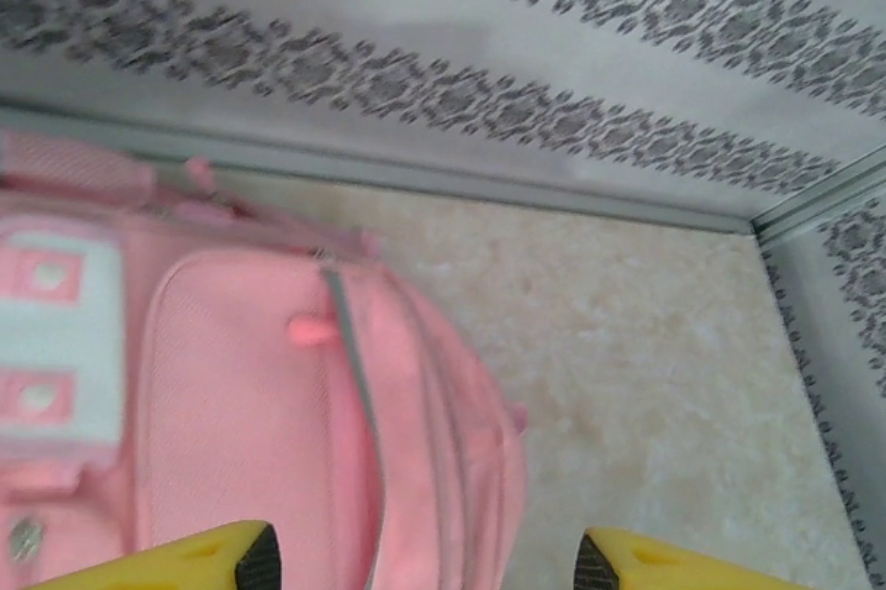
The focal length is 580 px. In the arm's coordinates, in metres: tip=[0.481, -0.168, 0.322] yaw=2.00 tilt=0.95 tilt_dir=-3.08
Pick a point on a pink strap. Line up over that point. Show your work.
Pink strap: at (69, 162)
Where the gripper would land: (200, 577)
Offset right in the image ≈ -0.115 m
Offset up in the image ≈ 0.220 m
Image right, in the arm's axes = (cos(yaw), sin(yaw)) = (cos(2.00), sin(2.00)) = (-0.416, 0.909)
Image up, in the arm's axes = (-sin(yaw), cos(yaw)) = (-0.909, -0.416)
Move = offset right * image right + offset up * image up = -0.115 * (-0.416, 0.909) + 0.220 * (-0.909, -0.416) = (-0.152, -0.196) m
New position = tip + move = (0.481, -0.168) + (-0.152, -0.196) = (0.329, -0.364) m
Distance to move = sqrt((-0.152)^2 + (-0.196)^2) = 0.248 m
Lined up already (within 0.02 m)? 0.248 >= 0.02, so no
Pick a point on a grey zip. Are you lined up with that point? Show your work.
Grey zip: at (362, 361)
Where the gripper would land: (200, 577)
Offset right in the image ≈ 0.050 m
Offset up in the image ≈ 0.104 m
Image right, in the arm's axes = (cos(yaw), sin(yaw)) = (cos(2.00), sin(2.00)) = (-0.416, 0.909)
Image up, in the arm's axes = (-sin(yaw), cos(yaw)) = (-0.909, -0.416)
Move = offset right * image right + offset up * image up = 0.050 * (-0.416, 0.909) + 0.104 * (-0.909, -0.416) = (-0.115, 0.002) m
New position = tip + move = (0.481, -0.168) + (-0.115, 0.002) = (0.366, -0.166) m
Distance to move = sqrt((-0.115)^2 + 0.002^2) = 0.115 m
Lined up (within 0.02 m)? 0.115 >= 0.02, so no
